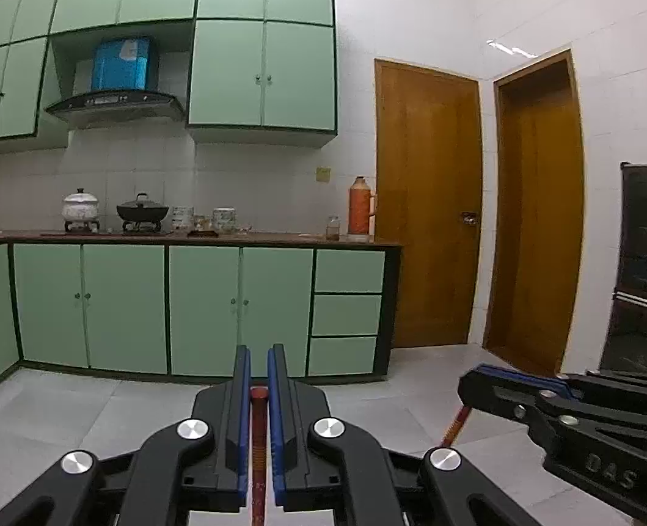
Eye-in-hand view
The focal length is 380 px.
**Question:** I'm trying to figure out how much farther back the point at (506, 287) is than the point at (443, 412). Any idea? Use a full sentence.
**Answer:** The depth of the point at (506, 287) exceeds that of the point at (443, 412) by 0.88 m.

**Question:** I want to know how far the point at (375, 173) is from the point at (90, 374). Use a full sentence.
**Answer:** The point at (375, 173) and the point at (90, 374) sit about 2.14 m from each other.

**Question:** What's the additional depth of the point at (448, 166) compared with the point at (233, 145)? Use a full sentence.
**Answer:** Relative to the point at (233, 145), the point at (448, 166) is further back by 0.34 m.

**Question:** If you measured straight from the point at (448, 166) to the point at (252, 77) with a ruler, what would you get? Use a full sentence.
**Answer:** distance from the point at (448, 166) to the point at (252, 77) is roughly 1.51 m

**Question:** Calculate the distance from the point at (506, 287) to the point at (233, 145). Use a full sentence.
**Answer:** Between the point at (506, 287) and the point at (233, 145), the distance is 2.19 m.

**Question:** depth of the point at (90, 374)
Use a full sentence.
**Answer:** Seen from the camera, the point at (90, 374) lies at a depth of 1.71 m.

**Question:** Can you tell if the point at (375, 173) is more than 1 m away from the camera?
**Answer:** yes

